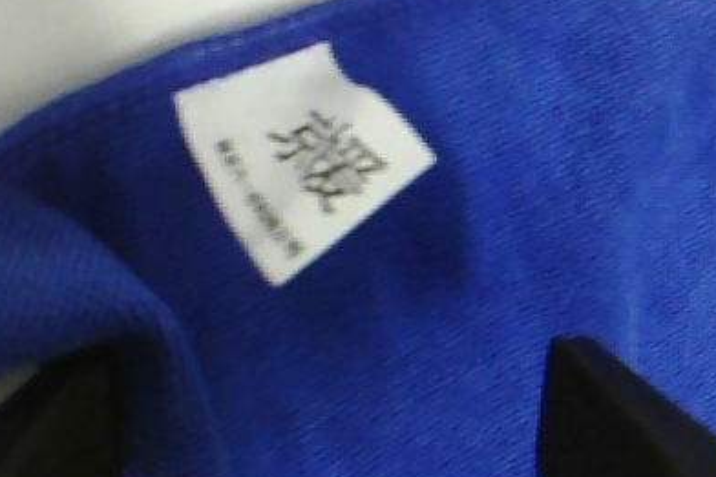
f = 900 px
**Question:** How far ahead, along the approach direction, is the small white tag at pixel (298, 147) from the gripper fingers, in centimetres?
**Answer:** 1.1

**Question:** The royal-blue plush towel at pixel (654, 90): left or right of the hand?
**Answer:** right

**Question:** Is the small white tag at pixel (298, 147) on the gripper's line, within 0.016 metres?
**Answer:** nope

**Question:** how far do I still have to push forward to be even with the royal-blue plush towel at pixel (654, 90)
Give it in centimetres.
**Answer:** 4.9

